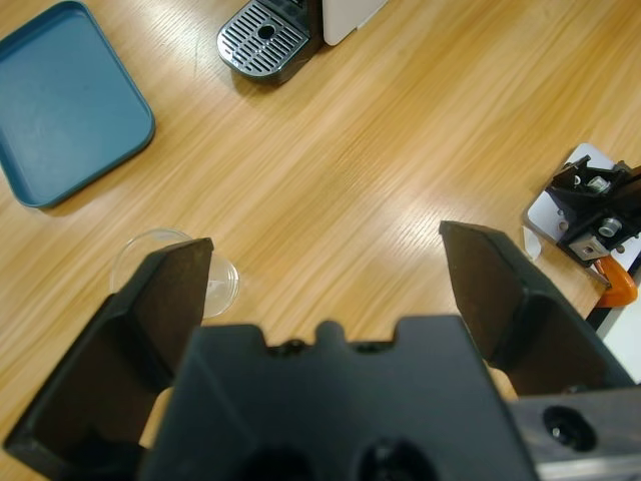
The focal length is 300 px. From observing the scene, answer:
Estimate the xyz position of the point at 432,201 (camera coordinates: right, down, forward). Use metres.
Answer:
(0.110, -0.061, 0.311)

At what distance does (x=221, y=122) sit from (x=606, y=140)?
42.3cm

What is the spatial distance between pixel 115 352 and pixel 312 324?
0.753 feet

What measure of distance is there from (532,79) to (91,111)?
0.498 metres

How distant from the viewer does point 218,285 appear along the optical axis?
30.3 cm

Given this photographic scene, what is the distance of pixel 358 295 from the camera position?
298 millimetres

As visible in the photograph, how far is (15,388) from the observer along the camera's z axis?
0.291 m

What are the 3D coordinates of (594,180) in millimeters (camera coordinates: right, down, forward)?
(250, -74, 273)

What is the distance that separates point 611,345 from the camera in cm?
28.5

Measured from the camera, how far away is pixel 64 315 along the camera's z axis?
300 mm

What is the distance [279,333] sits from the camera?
0.295 metres

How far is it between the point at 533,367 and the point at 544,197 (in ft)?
0.964

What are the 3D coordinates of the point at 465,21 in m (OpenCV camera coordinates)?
(0.161, -0.278, 0.342)

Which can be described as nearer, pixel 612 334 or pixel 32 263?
pixel 612 334

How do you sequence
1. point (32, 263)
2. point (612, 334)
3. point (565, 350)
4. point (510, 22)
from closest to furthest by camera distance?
point (565, 350) < point (612, 334) < point (32, 263) < point (510, 22)

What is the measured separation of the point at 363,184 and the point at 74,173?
31.4 cm

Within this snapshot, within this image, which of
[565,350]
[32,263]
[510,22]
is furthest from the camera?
[510,22]

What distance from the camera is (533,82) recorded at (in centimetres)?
32.9

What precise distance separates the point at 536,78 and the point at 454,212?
18.8 cm

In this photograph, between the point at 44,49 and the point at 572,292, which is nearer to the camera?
the point at 572,292

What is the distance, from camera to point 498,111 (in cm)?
32.4

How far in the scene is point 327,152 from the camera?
321 mm

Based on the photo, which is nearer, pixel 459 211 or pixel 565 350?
pixel 565 350
